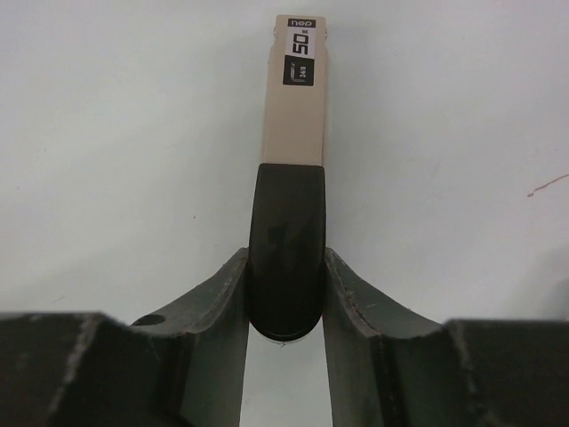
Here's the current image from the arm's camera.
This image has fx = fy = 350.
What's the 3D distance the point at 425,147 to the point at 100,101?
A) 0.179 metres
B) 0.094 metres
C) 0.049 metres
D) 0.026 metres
A
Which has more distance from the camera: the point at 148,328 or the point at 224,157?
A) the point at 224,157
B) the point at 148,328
A
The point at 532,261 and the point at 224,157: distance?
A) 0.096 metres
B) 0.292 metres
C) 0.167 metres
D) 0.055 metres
C
